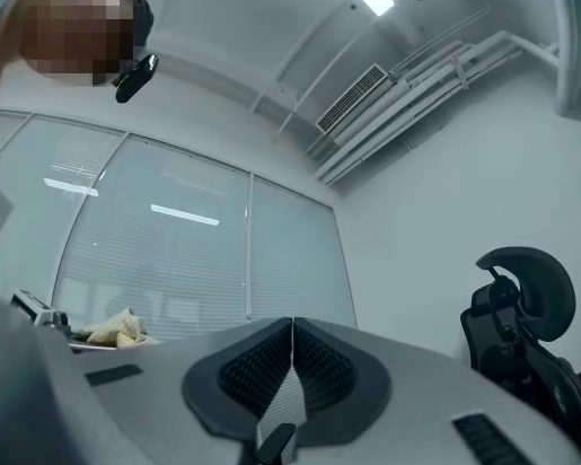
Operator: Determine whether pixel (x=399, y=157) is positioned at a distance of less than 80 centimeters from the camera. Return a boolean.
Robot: False
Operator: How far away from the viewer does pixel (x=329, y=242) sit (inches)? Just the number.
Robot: 69.2
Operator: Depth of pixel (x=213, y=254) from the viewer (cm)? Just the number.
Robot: 102.1
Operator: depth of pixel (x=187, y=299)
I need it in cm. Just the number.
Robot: 81.7
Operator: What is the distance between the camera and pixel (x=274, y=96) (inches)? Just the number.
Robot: 67.5
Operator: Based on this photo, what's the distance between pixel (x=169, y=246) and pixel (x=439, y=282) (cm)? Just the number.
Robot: 197.9
